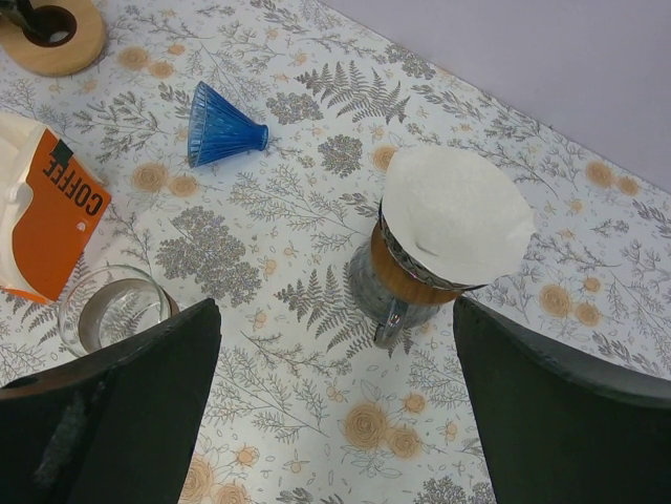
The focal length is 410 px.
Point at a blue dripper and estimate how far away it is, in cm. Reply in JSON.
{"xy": [219, 127], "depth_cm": 44.0}
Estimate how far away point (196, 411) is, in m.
0.123
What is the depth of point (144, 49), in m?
0.541
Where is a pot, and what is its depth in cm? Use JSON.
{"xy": [377, 275], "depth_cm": 35.7}
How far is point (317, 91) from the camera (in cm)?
54.7
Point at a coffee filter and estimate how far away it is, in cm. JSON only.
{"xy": [451, 215], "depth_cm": 29.8}
